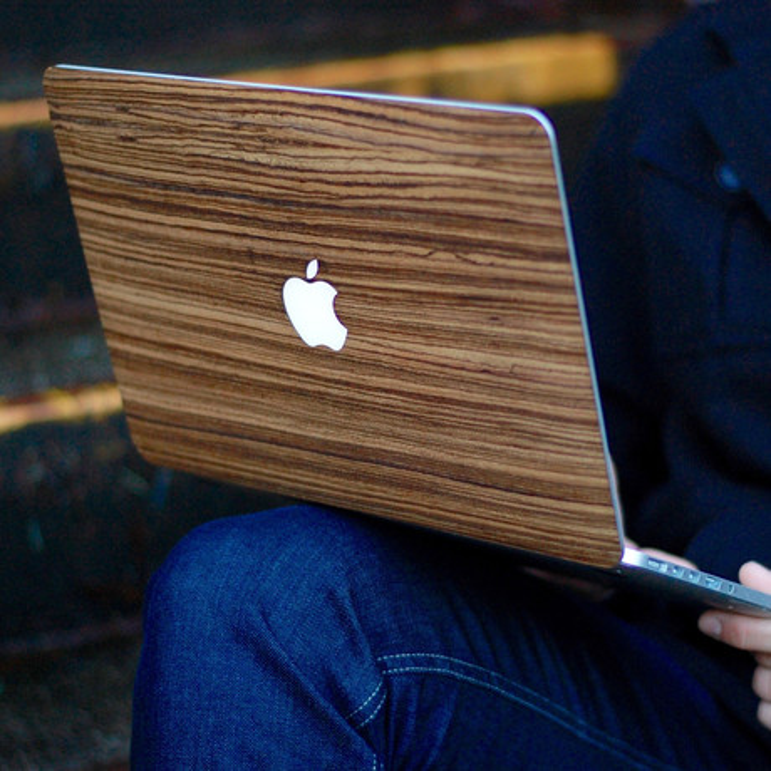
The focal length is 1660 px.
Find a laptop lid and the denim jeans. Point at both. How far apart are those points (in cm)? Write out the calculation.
Laptop lid: at (342, 299), depth ≈ 90.5 cm
Denim jeans: at (399, 662), depth ≈ 99.9 cm
Difference in the image plane ≈ 21.7 cm
Depth difference = 99.9 − 90.5 = 9.4 cm
Straight-line distance = √(difference in the image plane² + depth difference²) = √(21.7² + 9.4²) = 23.6 cm
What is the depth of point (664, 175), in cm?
117.0
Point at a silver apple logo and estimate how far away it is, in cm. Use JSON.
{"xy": [314, 309], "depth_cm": 92.2}
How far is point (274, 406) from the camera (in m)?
0.982
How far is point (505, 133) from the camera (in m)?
0.805
